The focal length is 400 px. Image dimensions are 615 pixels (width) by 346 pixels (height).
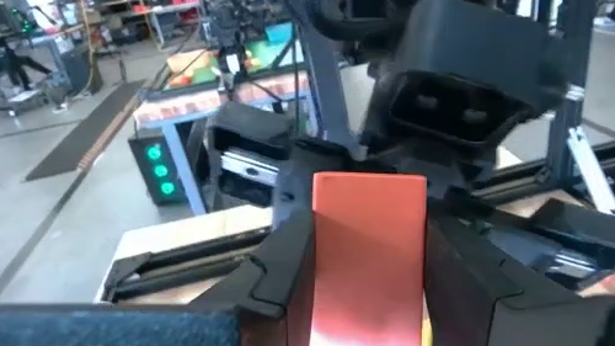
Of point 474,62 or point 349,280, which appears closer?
point 349,280

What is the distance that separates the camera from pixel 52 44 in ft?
16.528

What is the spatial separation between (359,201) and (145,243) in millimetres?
694

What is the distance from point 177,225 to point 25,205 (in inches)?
115.25

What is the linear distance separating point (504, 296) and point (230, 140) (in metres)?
0.133

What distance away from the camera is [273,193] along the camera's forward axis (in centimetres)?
19.3

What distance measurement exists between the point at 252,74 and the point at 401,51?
1.613 metres

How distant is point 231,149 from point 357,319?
0.102 meters

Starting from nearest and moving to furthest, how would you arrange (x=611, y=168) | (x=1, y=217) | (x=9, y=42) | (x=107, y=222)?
(x=611, y=168) → (x=107, y=222) → (x=1, y=217) → (x=9, y=42)

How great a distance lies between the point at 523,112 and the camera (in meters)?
0.136

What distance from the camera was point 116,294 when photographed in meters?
0.602

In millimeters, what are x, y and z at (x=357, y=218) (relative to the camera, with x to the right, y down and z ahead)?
(13, 11, 100)

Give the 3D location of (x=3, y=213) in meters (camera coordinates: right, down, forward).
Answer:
(-2.182, 0.290, 2.983)

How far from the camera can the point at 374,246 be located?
100 millimetres

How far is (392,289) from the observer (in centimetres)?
9.9

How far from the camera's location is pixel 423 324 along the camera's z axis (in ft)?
0.332

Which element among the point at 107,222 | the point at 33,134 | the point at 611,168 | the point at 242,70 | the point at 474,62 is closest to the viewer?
the point at 474,62

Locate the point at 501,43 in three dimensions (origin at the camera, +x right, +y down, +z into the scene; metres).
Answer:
(0.066, -0.044, 0.130)

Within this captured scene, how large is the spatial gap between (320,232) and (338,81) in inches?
17.35

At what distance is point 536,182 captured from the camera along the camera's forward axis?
642mm

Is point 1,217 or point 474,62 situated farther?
point 1,217

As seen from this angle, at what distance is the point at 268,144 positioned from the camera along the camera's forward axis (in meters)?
0.170

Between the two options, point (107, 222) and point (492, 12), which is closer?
point (492, 12)
